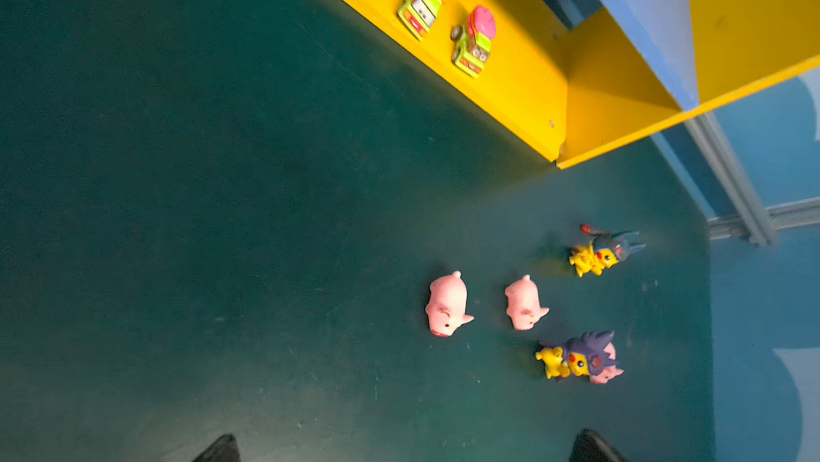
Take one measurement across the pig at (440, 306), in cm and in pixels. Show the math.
Real size: about 3.3 cm
Edges: (425, 310), (466, 300)
Apparent size = sqrt((466 - 425)^2 + (310 - 300)^2) = 42 px
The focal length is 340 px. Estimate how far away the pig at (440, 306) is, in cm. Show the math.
Depth = focal length * real size / apparent size = 340 * 3.3 / 42 = 26.7 cm
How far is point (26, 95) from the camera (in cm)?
16.2
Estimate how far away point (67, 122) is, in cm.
16.9
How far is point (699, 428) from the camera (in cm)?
54.8
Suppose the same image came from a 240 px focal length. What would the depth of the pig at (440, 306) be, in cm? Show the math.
Depth = focal length * real size / apparent size = 240 * 3.3 / 42 = 18.9 cm
